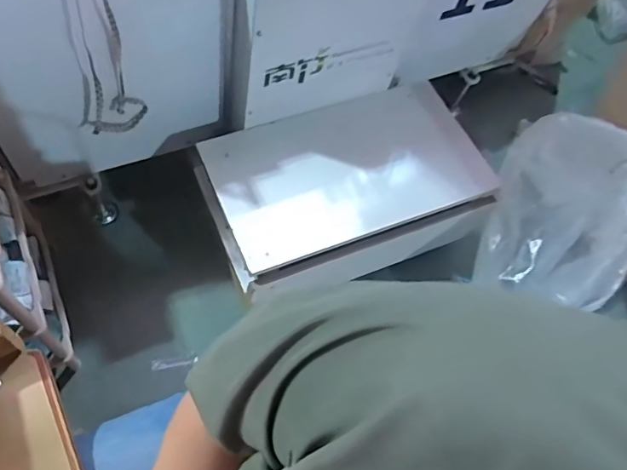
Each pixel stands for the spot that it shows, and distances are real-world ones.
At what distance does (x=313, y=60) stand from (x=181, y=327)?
2.066ft

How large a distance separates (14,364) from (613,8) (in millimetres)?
1951

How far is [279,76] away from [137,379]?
680 millimetres

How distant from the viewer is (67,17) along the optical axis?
27.45 inches

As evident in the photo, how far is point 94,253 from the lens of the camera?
109.6 cm

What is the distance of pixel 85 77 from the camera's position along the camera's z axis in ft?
2.64

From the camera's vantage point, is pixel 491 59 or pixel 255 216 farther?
pixel 491 59

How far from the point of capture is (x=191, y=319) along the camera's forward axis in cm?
107.2

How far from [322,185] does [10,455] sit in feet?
2.36

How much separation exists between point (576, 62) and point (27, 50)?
154.7cm

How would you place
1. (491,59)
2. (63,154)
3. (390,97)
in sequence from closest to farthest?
(63,154) < (390,97) < (491,59)

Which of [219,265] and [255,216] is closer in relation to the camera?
[255,216]

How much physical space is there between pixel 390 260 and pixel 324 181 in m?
0.28

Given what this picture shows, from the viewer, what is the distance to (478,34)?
1267 millimetres

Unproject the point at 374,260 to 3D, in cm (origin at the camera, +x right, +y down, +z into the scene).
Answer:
(13.5, 5.7, 116.9)

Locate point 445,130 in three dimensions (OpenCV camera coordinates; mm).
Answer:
(291, -238, 1162)

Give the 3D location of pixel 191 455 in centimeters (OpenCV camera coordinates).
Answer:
(-10.8, 19.3, 42.0)

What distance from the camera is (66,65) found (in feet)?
2.60

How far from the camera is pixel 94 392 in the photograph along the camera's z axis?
94.2 cm

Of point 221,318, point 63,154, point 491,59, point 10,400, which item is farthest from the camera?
point 491,59

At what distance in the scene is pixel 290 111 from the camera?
41.13 inches

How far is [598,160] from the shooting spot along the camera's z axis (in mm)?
1056
